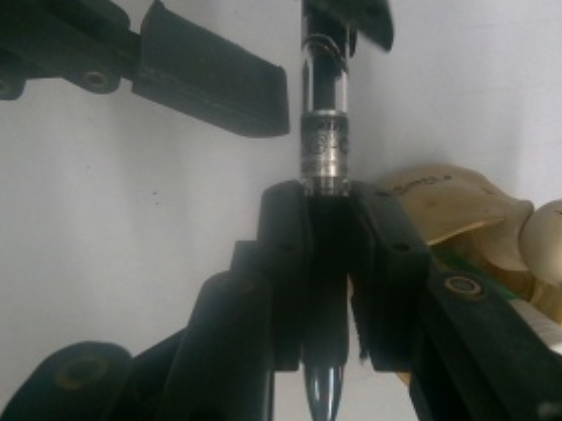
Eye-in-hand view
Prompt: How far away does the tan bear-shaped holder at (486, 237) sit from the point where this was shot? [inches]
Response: 5.8

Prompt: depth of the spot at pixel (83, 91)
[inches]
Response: 7.3

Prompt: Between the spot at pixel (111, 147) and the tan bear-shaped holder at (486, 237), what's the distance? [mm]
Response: 156

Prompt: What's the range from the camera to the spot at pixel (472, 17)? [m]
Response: 0.200

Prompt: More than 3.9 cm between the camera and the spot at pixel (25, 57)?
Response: Yes

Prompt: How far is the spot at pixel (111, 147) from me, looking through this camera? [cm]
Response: 19.3

